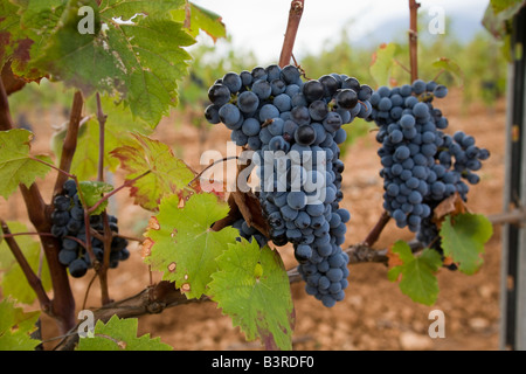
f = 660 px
[request] 1.1 inches of clearance, enough for the vine stem @ (69, 142)? Answer yes or no.
[reply] yes
[request] Determine whether the yellowing leaf @ (188, 241) is narrower than 7 inches. Answer yes or no.
[reply] yes
[request] Distance of the brown branch @ (178, 298) from the lens? Don't use digits.
[reply] twenty-three inches
